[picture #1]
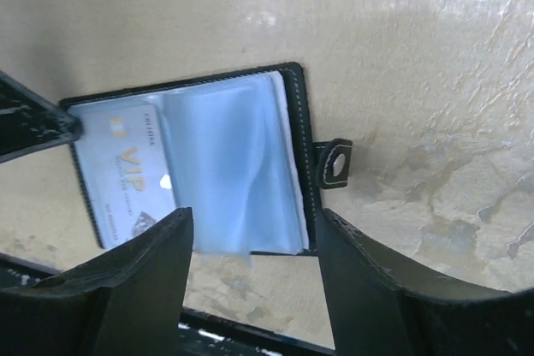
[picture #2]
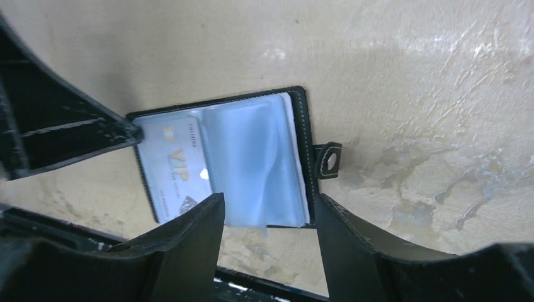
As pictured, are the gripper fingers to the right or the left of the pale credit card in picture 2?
right
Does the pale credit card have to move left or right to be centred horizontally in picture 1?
right
